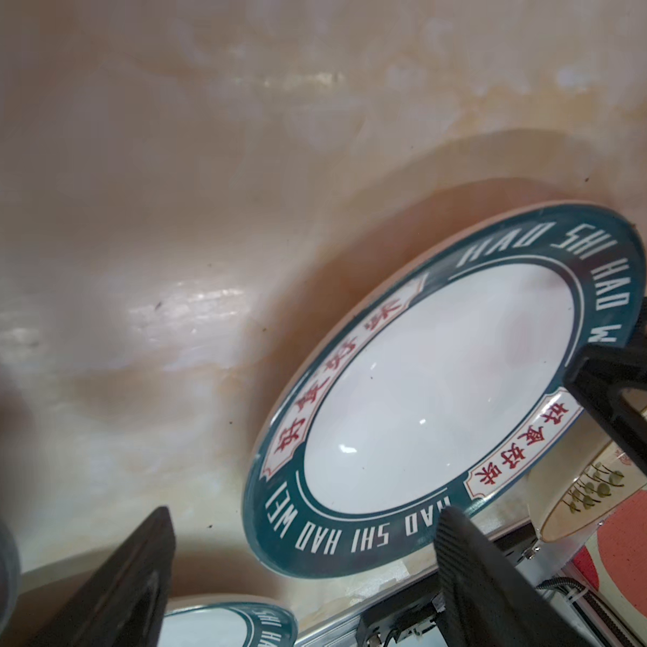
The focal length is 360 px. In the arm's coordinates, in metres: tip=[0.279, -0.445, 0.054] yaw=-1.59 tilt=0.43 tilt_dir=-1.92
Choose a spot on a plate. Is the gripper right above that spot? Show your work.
Plate: pixel (424, 405)
Spot straight below the gripper: (273, 451)
Gap right in the picture ≈ 0.069 m
Gap up in the picture ≈ -0.019 m (measured parallel to the ground, though from here the point appears above the landing spot)
Picture right, in the arm's axes = (cos(yaw), sin(yaw)) = (cos(-1.59), sin(-1.59)) = (-0.019, -1.000)
Picture up, in the arm's axes = (-sin(yaw), cos(yaw)) = (1.000, -0.019)
Move = gap right × picture right + gap up × picture up = 0.069 × (-0.019, -1.000) + (-0.019) × (1.000, -0.019) = (-0.020, -0.069) m
New position = tip + move = (0.279, -0.445) + (-0.020, -0.069) = (0.259, -0.514) m
Distance to move = √((-0.020)² + (-0.069)²) = 0.072 m
Lined up (within 0.02 m)? 0.072 ≥ 0.02, so no
